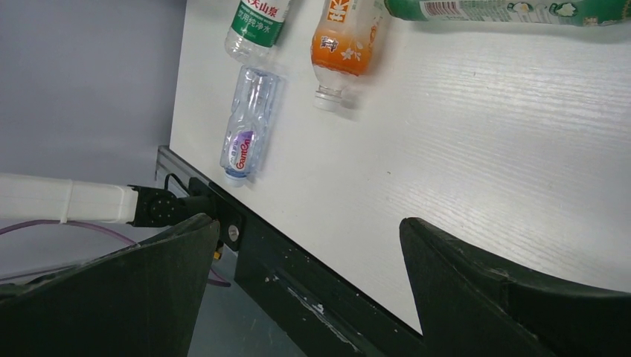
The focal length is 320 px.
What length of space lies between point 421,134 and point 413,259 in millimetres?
217

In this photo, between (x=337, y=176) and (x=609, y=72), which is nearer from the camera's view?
(x=609, y=72)

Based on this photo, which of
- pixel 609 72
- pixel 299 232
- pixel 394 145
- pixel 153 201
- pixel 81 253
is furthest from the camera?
pixel 81 253

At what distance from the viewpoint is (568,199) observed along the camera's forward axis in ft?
0.788

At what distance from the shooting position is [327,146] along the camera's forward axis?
41.0 cm

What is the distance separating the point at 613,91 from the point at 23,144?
0.896 m

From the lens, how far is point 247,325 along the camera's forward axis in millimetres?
550

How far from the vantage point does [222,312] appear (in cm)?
61.1

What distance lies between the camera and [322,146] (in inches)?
16.35

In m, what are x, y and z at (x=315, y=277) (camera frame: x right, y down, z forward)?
(0.003, 0.136, 0.434)

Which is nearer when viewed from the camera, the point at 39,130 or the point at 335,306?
the point at 335,306

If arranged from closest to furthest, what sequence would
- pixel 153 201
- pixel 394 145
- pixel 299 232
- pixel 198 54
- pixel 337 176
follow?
pixel 394 145 → pixel 337 176 → pixel 299 232 → pixel 153 201 → pixel 198 54

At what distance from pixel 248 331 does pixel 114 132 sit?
0.534 m

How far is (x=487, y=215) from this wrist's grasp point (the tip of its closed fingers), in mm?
204

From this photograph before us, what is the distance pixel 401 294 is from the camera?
0.342 metres

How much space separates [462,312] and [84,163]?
0.843 m

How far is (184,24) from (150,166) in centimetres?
35.3

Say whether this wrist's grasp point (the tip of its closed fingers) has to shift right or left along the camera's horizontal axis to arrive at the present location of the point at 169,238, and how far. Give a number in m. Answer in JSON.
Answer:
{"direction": "left", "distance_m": 0.044}

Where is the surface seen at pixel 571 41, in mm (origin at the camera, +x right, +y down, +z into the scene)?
(192, -101, 236)

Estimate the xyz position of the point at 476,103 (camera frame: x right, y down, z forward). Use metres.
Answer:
(0.145, -0.065, 0.283)

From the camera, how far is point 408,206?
0.333 meters

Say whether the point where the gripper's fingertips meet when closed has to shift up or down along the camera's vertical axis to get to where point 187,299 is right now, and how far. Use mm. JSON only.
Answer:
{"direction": "down", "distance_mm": 25}

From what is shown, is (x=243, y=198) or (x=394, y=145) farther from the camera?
(x=243, y=198)

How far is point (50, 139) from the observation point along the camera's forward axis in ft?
2.169

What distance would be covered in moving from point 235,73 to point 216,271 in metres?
0.372

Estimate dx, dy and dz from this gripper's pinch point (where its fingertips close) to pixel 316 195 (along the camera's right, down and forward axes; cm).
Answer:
(0.7, 0.6, 27.6)

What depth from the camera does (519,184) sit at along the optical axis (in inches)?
10.33
